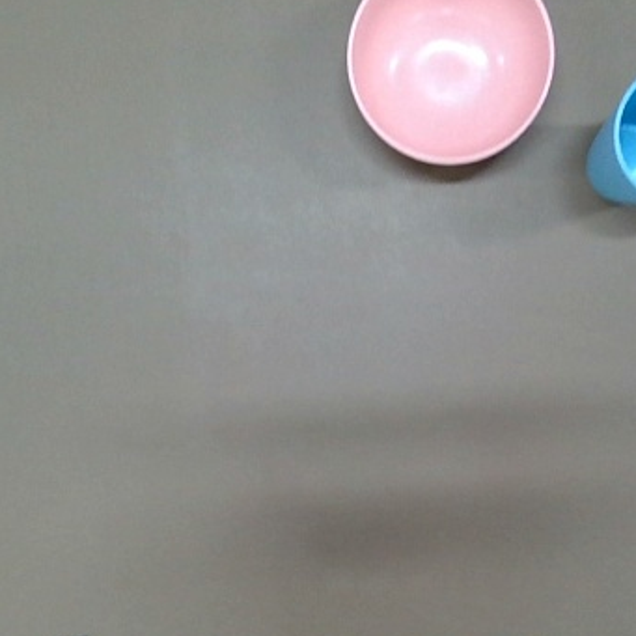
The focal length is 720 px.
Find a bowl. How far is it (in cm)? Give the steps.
Pixel: (452, 30)
Edge pixels: (347, 55), (553, 55)
Size in pixels = 553 - 347 = 206 px
Actual size: about 13.6 cm
Distance from the camera = focal length * actual size / size in pixels = 720 * 13.6 / 206 = 47.5 cm
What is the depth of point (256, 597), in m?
0.57
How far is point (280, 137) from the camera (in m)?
0.53
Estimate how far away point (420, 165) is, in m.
0.53
